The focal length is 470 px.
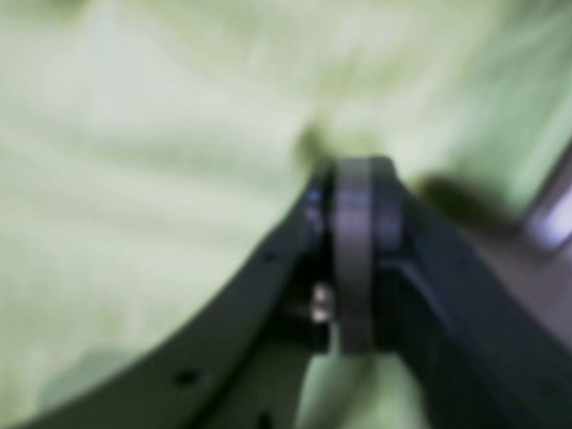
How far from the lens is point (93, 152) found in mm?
167

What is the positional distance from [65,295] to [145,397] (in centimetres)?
11.5

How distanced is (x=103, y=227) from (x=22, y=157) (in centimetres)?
3.8

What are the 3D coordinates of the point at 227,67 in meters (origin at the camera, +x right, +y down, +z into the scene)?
(-0.018, -0.048, 0.157)

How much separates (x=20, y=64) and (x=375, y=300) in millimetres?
150

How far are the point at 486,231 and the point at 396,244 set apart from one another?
0.058 meters

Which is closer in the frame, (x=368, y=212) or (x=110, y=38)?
(x=368, y=212)

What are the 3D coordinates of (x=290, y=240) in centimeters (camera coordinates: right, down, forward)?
(0.1, 0.5, 9.0)

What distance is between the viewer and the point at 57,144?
0.171m

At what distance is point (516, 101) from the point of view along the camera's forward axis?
131mm

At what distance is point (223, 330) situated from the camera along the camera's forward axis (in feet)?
0.231

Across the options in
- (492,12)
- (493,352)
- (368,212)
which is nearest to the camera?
(493,352)

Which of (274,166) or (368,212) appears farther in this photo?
(274,166)

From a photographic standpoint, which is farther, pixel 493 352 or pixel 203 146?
pixel 203 146

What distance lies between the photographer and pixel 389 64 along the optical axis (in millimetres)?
143

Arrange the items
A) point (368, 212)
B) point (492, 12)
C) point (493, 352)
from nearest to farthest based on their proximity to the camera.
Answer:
point (493, 352) → point (368, 212) → point (492, 12)

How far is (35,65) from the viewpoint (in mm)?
173

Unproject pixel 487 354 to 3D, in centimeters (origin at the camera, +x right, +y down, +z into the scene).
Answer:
(2.7, 1.9, 5.8)

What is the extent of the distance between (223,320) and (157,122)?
0.103 metres

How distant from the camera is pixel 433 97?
0.456 feet

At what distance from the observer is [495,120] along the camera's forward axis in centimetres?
13.2

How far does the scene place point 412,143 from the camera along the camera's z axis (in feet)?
0.451
